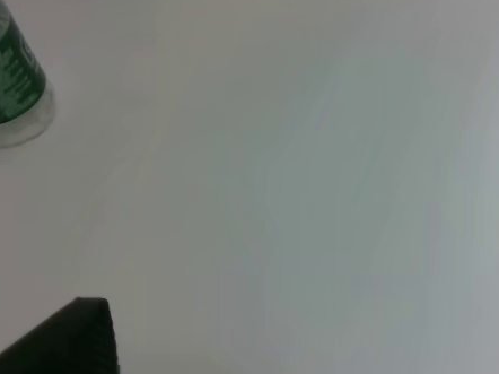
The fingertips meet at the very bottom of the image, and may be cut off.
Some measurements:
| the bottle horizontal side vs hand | left |
